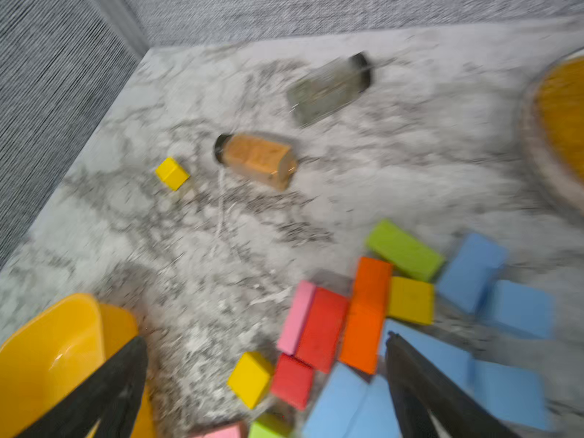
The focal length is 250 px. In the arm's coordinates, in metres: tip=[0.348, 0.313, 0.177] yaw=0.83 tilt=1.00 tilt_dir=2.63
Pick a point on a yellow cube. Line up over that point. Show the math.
Yellow cube: pixel (250, 379)
Spot straight below the gripper: (320, 354)
Error right in the image: about -0.062 m
Error up in the image: about -0.018 m
Image right, in the arm's axes = (cos(yaw), sin(yaw)) = (cos(0.83), sin(0.83)) = (0.675, 0.738)
Image up, in the arm's axes = (-sin(yaw), cos(yaw)) = (-0.738, 0.675)
Move = error right * image right + error up * image up = -0.062 * (0.675, 0.738) + (-0.018) * (-0.738, 0.675) = (-0.029, -0.058) m
New position = tip + move = (0.348, 0.313) + (-0.029, -0.058) = (0.319, 0.255) m
Distance to move = sqrt((-0.029)^2 + (-0.058)^2) = 0.065 m
Lined up to begin with (within 0.02 m)? 0.065 >= 0.02, so no
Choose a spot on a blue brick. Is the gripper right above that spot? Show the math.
Blue brick: pixel (508, 388)
Spot straight below the gripper: (320, 354)
Error right in the image: about 0.127 m
Error up in the image: about -0.018 m
Image right, in the arm's axes = (cos(yaw), sin(yaw)) = (cos(0.83), sin(0.83)) = (0.675, 0.738)
Image up, in the arm's axes = (-sin(yaw), cos(yaw)) = (-0.738, 0.675)
Move = error right * image right + error up * image up = 0.127 * (0.675, 0.738) + (-0.018) * (-0.738, 0.675) = (0.099, 0.082) m
New position = tip + move = (0.348, 0.313) + (0.099, 0.082) = (0.447, 0.395) m
Distance to move = sqrt(0.099^2 + 0.082^2) = 0.129 m
Lined up (within 0.02 m)? 0.129 >= 0.02, so no
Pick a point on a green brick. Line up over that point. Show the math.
Green brick: pixel (415, 259)
Spot straight below the gripper: (320, 354)
Error right in the image: about 0.093 m
Error up in the image: about 0.073 m
Image right, in the arm's axes = (cos(yaw), sin(yaw)) = (cos(0.83), sin(0.83)) = (0.675, 0.738)
Image up, in the arm's axes = (-sin(yaw), cos(yaw)) = (-0.738, 0.675)
Move = error right * image right + error up * image up = 0.093 * (0.675, 0.738) + 0.073 * (-0.738, 0.675) = (0.009, 0.118) m
New position = tip + move = (0.348, 0.313) + (0.009, 0.118) = (0.357, 0.431) m
Distance to move = sqrt(0.009^2 + 0.118^2) = 0.118 m
Lined up to begin with (within 0.02 m)? 0.118 >= 0.02, so no
